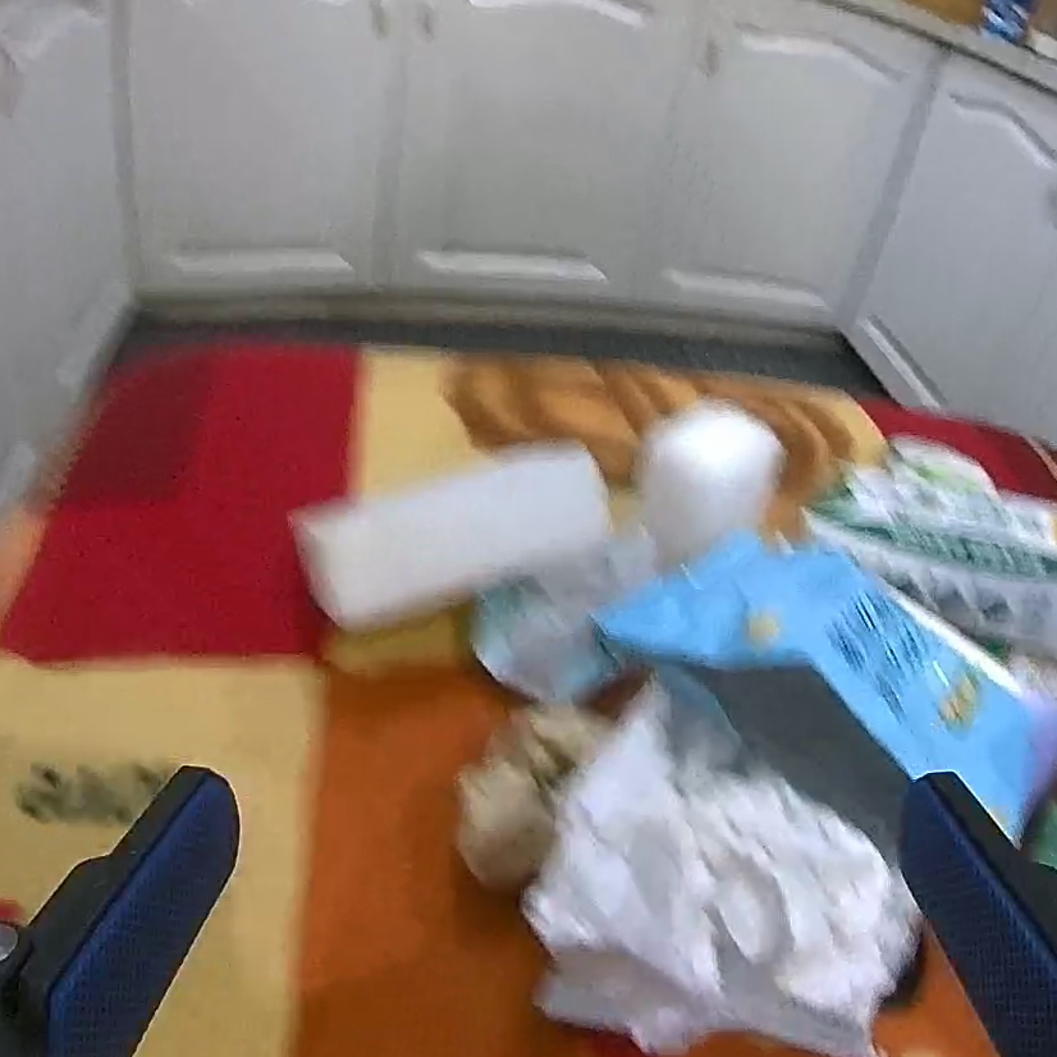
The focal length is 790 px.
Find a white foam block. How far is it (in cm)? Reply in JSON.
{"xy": [383, 558], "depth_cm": 21.2}
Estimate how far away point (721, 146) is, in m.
1.22
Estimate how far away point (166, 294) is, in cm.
122.7
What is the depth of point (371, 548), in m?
0.21
